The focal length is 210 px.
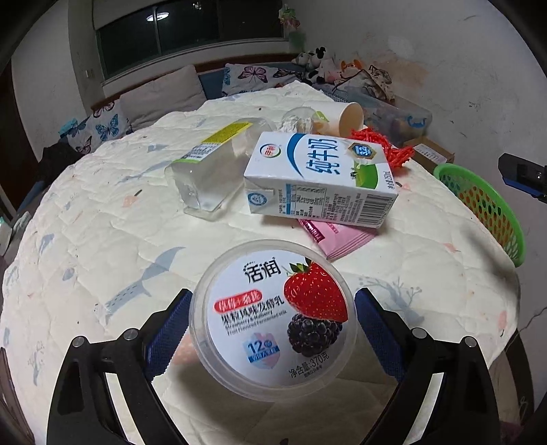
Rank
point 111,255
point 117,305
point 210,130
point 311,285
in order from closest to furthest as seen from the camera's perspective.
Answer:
point 311,285 → point 117,305 → point 111,255 → point 210,130

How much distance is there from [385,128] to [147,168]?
0.984m

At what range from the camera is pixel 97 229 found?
0.655 feet

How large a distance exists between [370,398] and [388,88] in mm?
1359

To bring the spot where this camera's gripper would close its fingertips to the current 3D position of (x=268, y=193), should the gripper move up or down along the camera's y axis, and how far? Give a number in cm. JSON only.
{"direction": "up", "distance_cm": 6.2}

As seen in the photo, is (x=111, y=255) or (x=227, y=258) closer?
(x=227, y=258)

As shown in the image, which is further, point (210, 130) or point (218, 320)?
point (210, 130)

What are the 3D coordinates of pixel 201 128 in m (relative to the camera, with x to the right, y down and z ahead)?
(-0.140, -0.207, 0.364)

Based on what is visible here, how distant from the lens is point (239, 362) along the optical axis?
3.10 inches

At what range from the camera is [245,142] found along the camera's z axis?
0.207m

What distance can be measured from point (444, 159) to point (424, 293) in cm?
102.4

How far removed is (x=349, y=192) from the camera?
0.129m

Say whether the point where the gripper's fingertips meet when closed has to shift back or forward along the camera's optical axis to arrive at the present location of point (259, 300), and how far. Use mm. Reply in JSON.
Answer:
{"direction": "back", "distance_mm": 35}

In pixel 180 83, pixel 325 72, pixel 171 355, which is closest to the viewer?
pixel 171 355

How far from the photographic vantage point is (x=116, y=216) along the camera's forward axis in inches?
8.31

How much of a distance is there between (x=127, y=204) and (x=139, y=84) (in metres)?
2.180

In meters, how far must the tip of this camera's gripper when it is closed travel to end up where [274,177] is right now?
0.071

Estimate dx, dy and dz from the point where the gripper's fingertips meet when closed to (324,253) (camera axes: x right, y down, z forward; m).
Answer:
(0.041, -0.019, 0.032)

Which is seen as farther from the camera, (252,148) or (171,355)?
(252,148)

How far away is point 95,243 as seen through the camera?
0.608ft

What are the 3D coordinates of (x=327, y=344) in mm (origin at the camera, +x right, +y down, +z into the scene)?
(27, 54, 90)

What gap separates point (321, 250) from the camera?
0.542 feet

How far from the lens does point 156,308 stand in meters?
0.136

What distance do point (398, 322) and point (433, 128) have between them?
118.7cm

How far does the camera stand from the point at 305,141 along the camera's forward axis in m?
0.156

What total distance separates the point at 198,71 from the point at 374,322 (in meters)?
1.979

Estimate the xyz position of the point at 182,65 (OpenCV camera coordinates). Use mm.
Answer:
(-915, -1688, 1475)
